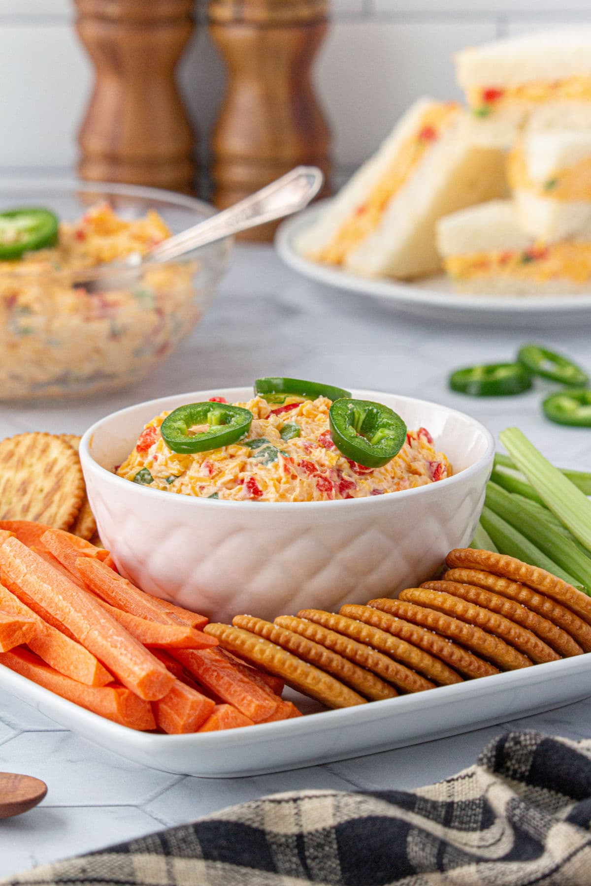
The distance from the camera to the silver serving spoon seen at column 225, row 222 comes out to 730 mm.
